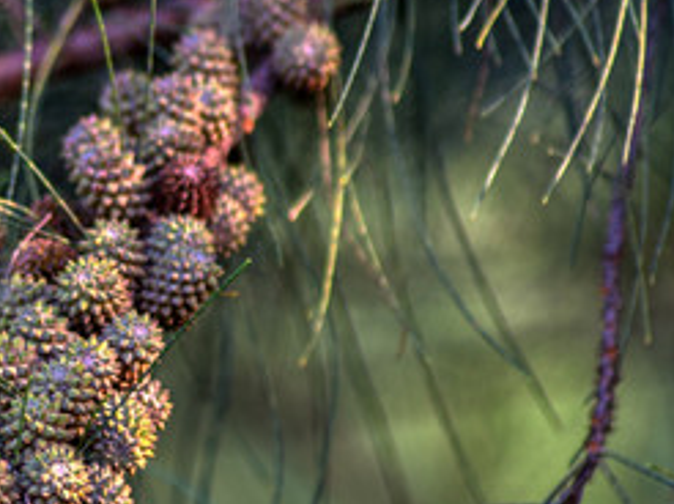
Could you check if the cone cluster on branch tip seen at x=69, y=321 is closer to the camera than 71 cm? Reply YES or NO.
YES
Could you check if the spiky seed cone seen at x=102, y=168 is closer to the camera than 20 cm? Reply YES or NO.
NO
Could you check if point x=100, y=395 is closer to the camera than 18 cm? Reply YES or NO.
NO
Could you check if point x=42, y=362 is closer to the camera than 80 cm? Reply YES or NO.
YES
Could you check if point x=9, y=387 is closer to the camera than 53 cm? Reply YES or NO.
YES
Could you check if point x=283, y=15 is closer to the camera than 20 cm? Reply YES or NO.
NO
